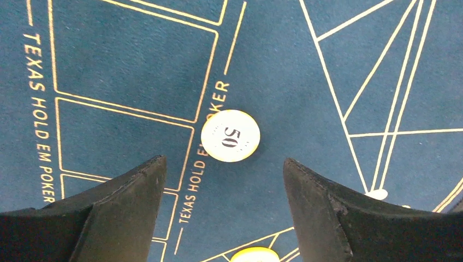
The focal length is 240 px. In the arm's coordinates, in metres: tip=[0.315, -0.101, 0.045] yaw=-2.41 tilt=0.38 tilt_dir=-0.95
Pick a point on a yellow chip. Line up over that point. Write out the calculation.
Yellow chip: pixel (230, 133)
Where the gripper would land: (222, 146)
Offset right in the picture ≈ 0.005 m
Offset up in the picture ≈ 0.010 m
Picture right, in the arm's axes = (cos(yaw), sin(yaw)) = (cos(-2.41), sin(-2.41)) = (-0.744, -0.668)
Picture up, in the arm's axes = (-sin(yaw), cos(yaw)) = (0.668, -0.744)
Move = offset right · picture right + offset up · picture up = 0.005 · (-0.744, -0.668) + 0.010 · (0.668, -0.744) = (0.003, -0.011) m
Goal = tip + move = (0.315, -0.101) + (0.003, -0.011) = (0.318, -0.112) m
Length of the move = √(0.003² + (-0.011)²) = 0.011 m
Lined up to begin with (within 0.02 m)? 0.011 < 0.02, so yes
